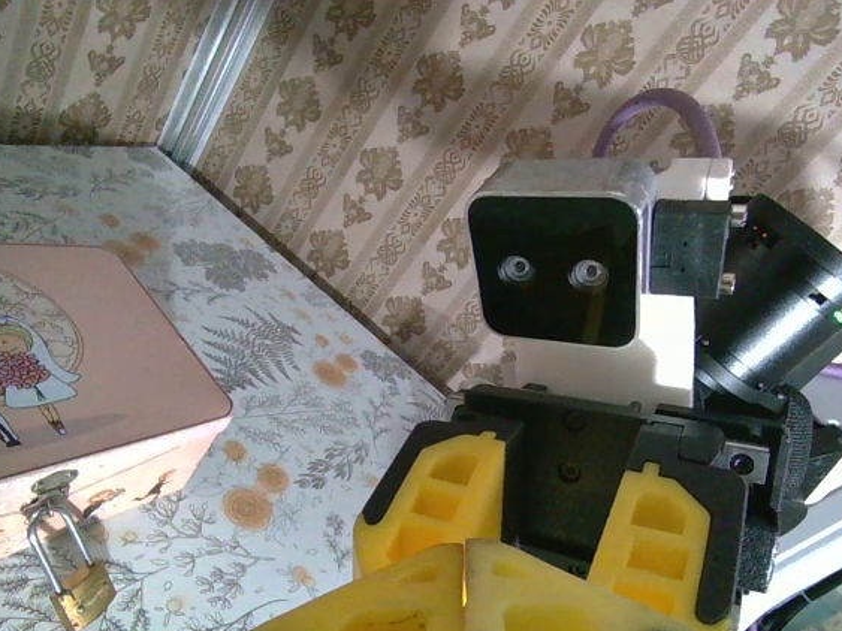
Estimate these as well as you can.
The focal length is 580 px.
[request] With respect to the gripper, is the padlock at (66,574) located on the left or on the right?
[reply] Pretty sure it's left.
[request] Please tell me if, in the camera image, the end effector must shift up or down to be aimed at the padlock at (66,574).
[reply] Nudge it down.
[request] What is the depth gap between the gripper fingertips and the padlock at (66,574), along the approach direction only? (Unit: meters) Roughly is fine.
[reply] Close to 0.18 m.
